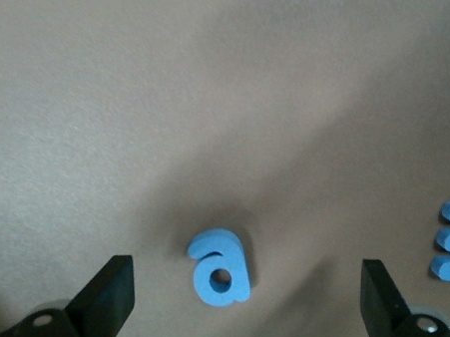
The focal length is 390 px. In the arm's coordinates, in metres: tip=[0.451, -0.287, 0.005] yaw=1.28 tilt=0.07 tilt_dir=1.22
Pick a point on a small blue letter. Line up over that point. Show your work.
Small blue letter: at (217, 247)
Going straight down, the gripper lands at: (248, 272)
Gap right in the picture ≈ -0.013 m
Gap up in the picture ≈ 0.012 m
Picture right, in the arm's axes = (cos(yaw), sin(yaw)) = (cos(1.28), sin(1.28)) = (0.287, 0.958)
Picture up, in the arm's axes = (-sin(yaw), cos(yaw)) = (-0.958, 0.287)
Move = gap right * picture right + gap up * picture up = -0.013 * (0.287, 0.958) + 0.012 * (-0.958, 0.287) = (-0.015, -0.009) m
Goal = tip + move = (0.451, -0.287) + (-0.015, -0.009) = (0.436, -0.296) m
Length of the move = sqrt((-0.015)^2 + (-0.009)^2) = 0.017 m
Already lined up (within 0.02 m)? 0.017 < 0.02, so yes
